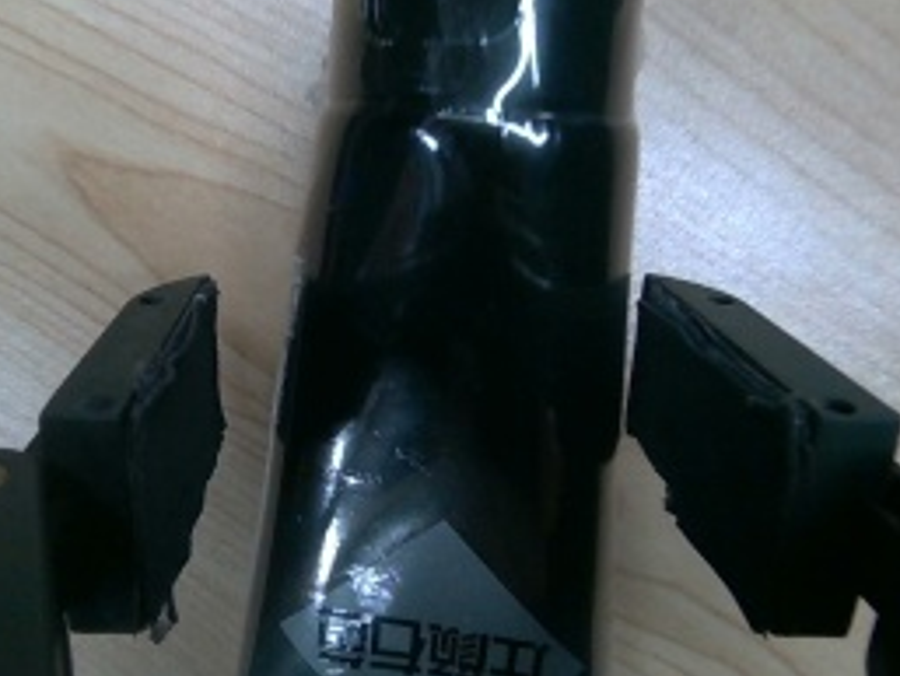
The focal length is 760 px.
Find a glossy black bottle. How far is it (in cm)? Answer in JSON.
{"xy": [450, 394], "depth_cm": 8.6}
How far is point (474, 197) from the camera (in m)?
0.084
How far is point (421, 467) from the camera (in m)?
0.087
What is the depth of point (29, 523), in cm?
6.0
